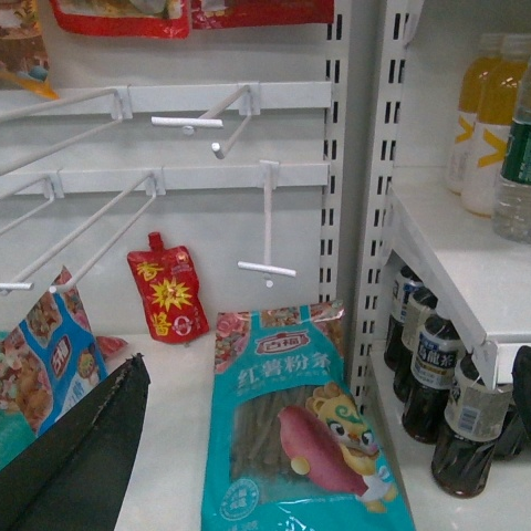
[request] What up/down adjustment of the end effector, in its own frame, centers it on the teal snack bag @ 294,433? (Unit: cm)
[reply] 31.8 cm down
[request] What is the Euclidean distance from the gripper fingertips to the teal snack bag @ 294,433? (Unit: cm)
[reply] 40.5 cm
